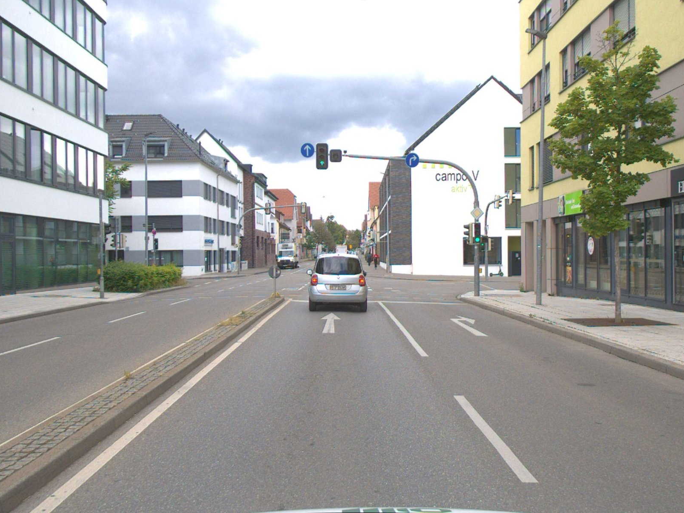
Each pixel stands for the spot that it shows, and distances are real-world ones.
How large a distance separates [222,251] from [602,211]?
2170 inches

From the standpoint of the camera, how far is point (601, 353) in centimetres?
1117

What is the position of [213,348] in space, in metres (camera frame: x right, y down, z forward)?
(-1.94, 1.33, 10.54)

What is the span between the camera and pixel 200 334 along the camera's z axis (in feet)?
44.0

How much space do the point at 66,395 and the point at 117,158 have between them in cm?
5232

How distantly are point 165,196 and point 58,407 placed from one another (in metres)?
52.5

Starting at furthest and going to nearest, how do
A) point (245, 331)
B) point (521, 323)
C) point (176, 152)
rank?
point (176, 152), point (521, 323), point (245, 331)

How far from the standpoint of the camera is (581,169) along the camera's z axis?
50.6ft

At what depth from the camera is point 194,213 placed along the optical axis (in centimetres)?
5772

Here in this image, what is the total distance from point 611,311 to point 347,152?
14599 mm

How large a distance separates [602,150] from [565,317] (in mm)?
3857

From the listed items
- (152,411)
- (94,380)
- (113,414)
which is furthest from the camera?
(94,380)

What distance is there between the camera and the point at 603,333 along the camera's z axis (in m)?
12.9

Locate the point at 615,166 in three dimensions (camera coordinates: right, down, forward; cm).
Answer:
(604, -190, 1505)

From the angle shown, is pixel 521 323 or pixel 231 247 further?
pixel 231 247

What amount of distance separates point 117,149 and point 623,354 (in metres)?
53.0

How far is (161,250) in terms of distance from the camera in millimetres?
57748

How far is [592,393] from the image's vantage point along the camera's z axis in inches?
307

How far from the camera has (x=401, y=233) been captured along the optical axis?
5867cm

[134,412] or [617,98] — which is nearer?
[134,412]

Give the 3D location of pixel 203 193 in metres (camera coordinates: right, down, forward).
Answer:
(-11.75, -5.15, 58.95)

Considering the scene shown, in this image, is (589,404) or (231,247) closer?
(589,404)

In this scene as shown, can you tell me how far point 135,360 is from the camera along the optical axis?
403 inches
